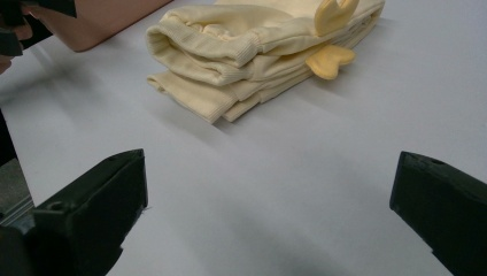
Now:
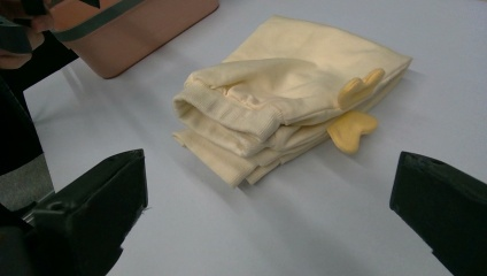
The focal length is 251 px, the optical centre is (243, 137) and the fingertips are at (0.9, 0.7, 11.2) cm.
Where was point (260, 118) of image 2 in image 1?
[237, 43]
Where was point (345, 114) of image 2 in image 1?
[322, 46]
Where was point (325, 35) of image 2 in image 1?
out of view
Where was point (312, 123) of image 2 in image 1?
[291, 52]
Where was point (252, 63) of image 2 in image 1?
[228, 6]
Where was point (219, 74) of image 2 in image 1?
[195, 11]
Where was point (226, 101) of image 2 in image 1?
[203, 36]
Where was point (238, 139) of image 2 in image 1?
[214, 68]
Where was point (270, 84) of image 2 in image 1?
[247, 26]
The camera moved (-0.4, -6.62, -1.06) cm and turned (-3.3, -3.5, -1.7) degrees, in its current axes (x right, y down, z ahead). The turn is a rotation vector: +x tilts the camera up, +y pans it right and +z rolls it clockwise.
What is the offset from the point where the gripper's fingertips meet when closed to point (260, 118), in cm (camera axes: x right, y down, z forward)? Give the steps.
Match in image 1: (237, 43)
Lens distortion: small
Corrected for the turn = (237, 43) rotated by (3.3, 3.5, 1.7) degrees = (255, 26)
Shift in y = 26 - 118 = -92 px
Pixels from centre = 26 - 137 = -111 px
Depth = (focal length * move down - pixels from centre * move ahead) / shift = (251 * (-6.62) - (-111) * (-1.06)) / (-92) = (-1661.62 - 117.66) / (-92) = -1779.28 / (-92) = 19.3 cm
Right of the camera = (x - centre x) * depth / focal length = (260 - 243) * 19.3 / 251 = 1.3 cm
Down from the camera = (y - centre y) * depth / focal length = (118 - 137) * 19.3 / 251 = -1.5 cm
Offset = (right, down, depth) - fingertips = (1.3, -1.5, 19.3) - (0.9, 0.7, 11.2) = (0.4, -2.2, 8.1) cm
Between the fingers? no
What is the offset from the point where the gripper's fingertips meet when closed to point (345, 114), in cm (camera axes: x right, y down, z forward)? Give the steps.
Match in image 1: (322, 46)
Lens distortion: small
Corrected for the turn = (322, 46) rotated by (3.3, 3.5, 1.7) degrees = (344, 30)
Shift in y = 30 - 114 = -84 px
Pixels from centre = 30 - 137 = -107 px
Depth = (focal length * move down - pixels from centre * move ahead) / shift = (251 * (-6.62) - (-107) * (-1.06)) / (-84) = (-1661.62 - 113.42) / (-84) = -1775.04 / (-84) = 21.1 cm
Right of the camera = (x - centre x) * depth / focal length = (345 - 243) * 21.1 / 251 = 8.6 cm
Down from the camera = (y - centre y) * depth / focal length = (114 - 137) * 21.1 / 251 = -1.9 cm
Offset = (right, down, depth) - fingertips = (8.6, -1.9, 21.1) - (0.9, 0.7, 11.2) = (7.7, -2.6, 9.9) cm
Between the fingers? no
